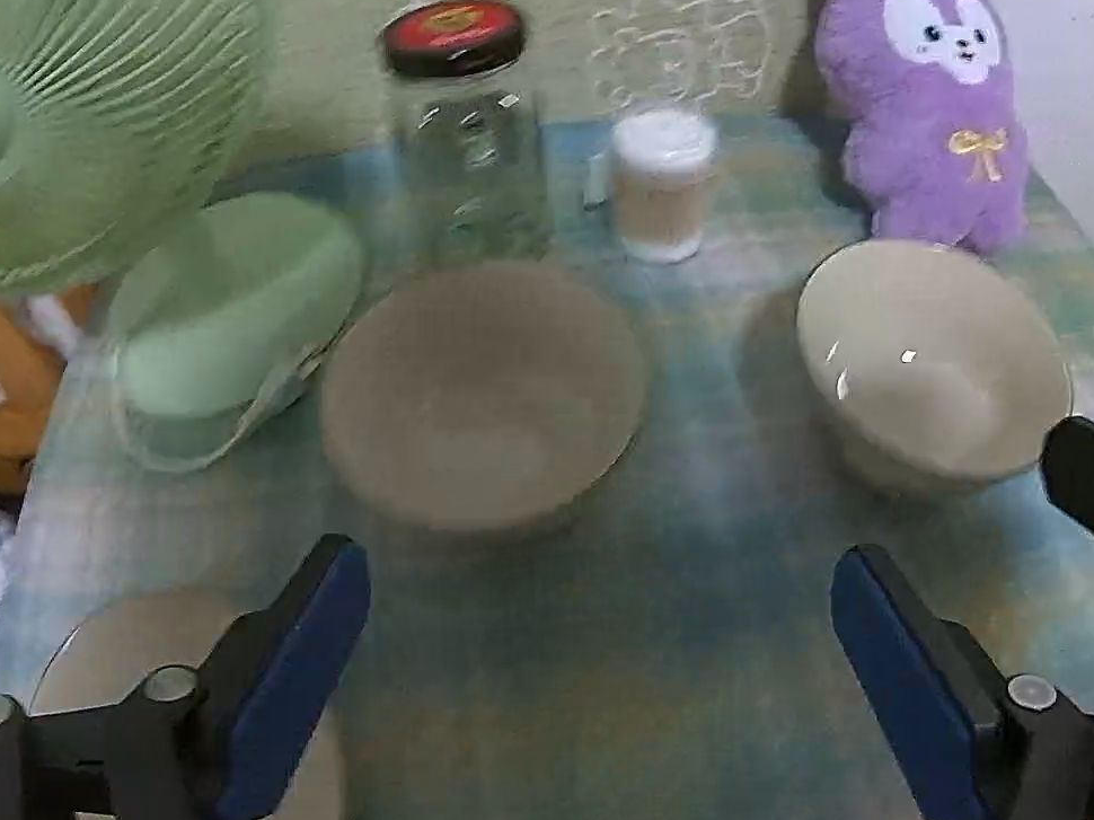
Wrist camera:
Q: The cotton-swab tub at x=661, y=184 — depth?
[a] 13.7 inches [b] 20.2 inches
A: a
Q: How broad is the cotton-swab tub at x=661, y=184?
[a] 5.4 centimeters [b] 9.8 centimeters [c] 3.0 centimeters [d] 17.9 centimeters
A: a
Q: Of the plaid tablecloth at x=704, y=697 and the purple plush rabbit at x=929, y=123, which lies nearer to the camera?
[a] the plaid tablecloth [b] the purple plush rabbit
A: a
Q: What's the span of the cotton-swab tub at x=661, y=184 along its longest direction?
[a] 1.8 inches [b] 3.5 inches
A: b
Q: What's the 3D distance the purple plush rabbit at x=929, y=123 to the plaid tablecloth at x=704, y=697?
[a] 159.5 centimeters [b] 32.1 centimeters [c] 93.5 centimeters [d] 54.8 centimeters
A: b
